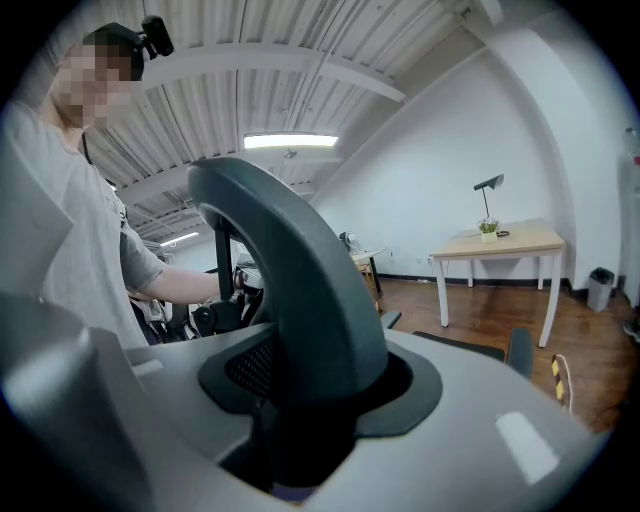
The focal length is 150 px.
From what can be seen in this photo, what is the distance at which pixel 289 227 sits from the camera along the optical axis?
6.4 cm

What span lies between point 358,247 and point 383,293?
138.5cm

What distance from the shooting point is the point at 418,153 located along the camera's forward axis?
1.640 meters

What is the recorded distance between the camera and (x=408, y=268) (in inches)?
93.52

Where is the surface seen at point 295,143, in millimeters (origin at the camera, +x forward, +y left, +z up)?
(1595, 307, 1310)

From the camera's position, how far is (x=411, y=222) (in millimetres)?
2106

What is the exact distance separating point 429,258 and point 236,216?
254.4 cm

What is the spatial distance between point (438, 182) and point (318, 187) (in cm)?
308.8

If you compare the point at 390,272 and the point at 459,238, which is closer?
the point at 459,238

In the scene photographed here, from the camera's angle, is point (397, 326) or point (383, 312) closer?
point (397, 326)

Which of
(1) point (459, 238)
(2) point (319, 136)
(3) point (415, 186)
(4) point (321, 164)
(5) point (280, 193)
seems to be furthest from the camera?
(4) point (321, 164)

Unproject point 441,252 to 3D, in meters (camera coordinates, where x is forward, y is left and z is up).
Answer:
(1.026, -0.968, -0.009)

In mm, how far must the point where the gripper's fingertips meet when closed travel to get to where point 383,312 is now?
1966

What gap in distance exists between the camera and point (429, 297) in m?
1.660

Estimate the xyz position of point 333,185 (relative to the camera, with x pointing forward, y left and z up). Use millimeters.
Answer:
(3587, -315, 1646)

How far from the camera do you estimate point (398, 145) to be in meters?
1.842

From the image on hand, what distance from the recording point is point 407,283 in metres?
2.330

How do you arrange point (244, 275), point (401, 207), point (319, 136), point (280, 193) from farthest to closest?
1. point (401, 207)
2. point (319, 136)
3. point (244, 275)
4. point (280, 193)

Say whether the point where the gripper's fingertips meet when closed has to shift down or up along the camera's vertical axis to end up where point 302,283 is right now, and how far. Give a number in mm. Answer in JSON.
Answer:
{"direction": "up", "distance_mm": 39}

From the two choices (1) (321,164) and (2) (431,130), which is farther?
(1) (321,164)

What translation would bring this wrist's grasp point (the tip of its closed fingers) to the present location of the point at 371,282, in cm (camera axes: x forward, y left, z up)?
(174.1, -65.1, -34.3)

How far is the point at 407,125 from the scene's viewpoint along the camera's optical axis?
1.582 meters

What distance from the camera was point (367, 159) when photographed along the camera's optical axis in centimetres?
244.1

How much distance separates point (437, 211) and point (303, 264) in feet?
7.612

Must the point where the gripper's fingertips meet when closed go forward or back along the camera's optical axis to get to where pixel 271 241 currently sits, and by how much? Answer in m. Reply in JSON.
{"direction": "back", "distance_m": 0.040}

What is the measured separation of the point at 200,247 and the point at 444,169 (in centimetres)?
587.9

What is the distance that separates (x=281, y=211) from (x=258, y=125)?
8.205 feet
